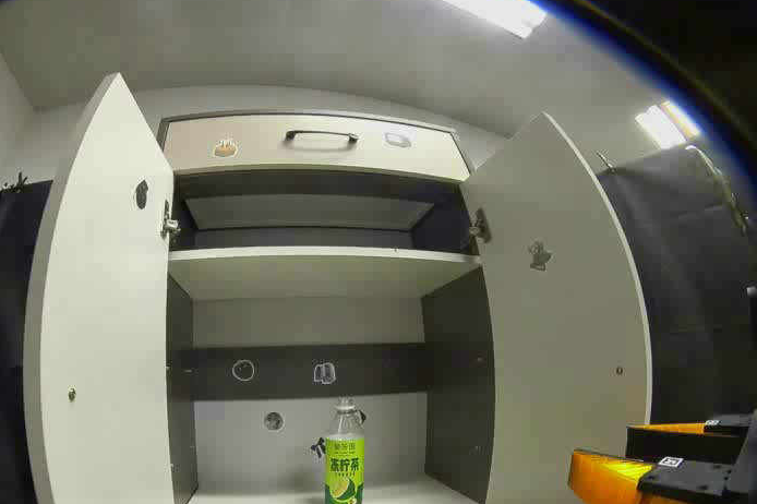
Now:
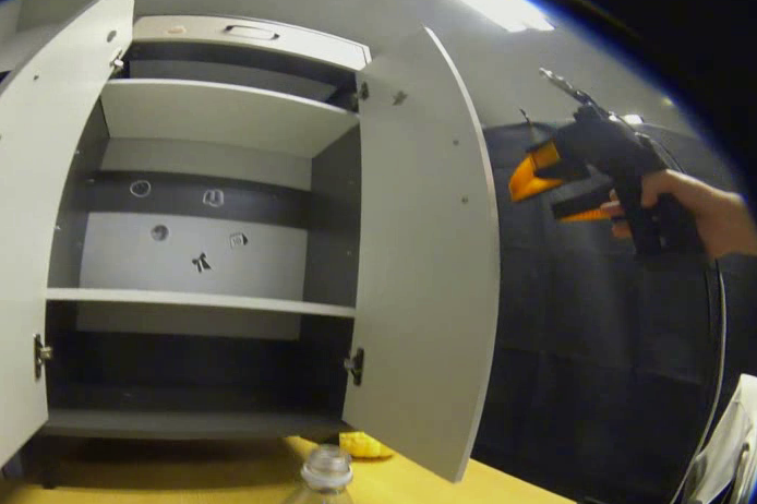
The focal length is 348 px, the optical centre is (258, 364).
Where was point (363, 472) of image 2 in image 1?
out of view
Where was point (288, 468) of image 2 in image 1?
out of view
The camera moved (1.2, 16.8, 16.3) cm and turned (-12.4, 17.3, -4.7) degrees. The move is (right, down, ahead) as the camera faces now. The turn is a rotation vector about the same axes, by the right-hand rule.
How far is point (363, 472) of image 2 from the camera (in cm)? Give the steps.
In image 1: out of view, so can't triangulate
Estimated depth ≈ 40.6 cm
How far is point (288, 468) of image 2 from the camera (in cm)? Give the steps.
In image 1: out of view, so can't triangulate
Estimated depth ≈ 39.7 cm
